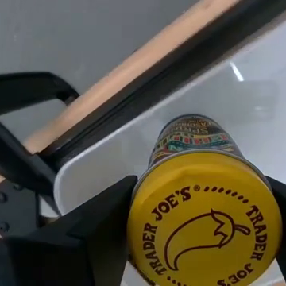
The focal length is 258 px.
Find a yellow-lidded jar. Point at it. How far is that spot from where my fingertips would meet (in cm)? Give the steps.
Where the fingertips would meet: pixel (198, 190), depth: about 11.0 cm
Yellow-lidded jar: pixel (204, 218), depth: about 7.6 cm
Forward = object depth - fingertip depth = 7.6 - 11.0 = -3.4 cm
Right of the fingertips: about -0.1 cm
Down from the fingertips: about 0.3 cm
Distance = sqrt(forward^2 + right^2 + down^2) = sqrt((-3.4)^2 + (-0.1)^2 + 0.3^2) = 3.4 cm
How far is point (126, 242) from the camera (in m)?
0.086
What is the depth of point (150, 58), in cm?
15.0
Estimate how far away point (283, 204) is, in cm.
8.2
